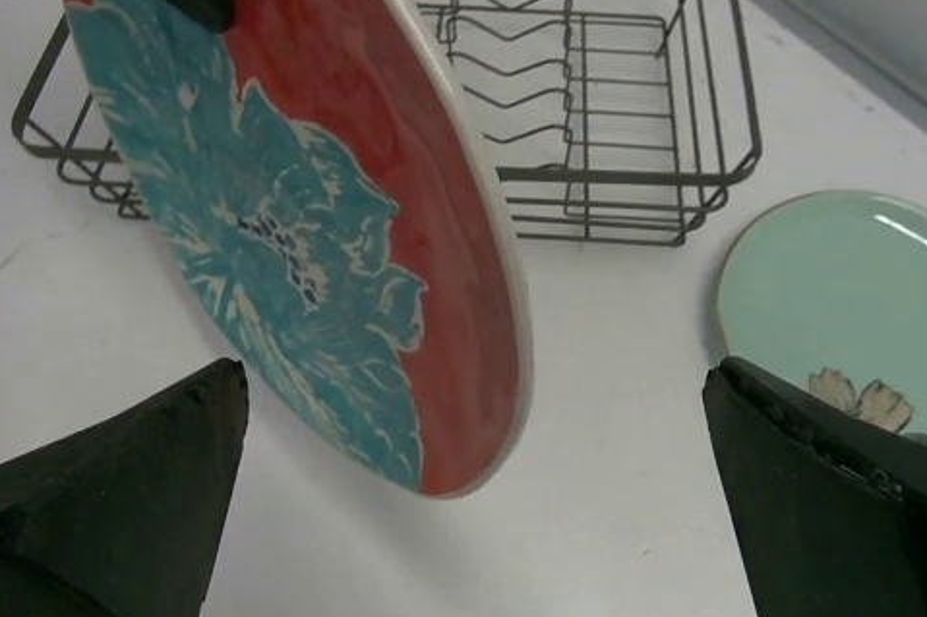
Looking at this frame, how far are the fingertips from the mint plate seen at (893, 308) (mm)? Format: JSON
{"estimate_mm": 404}
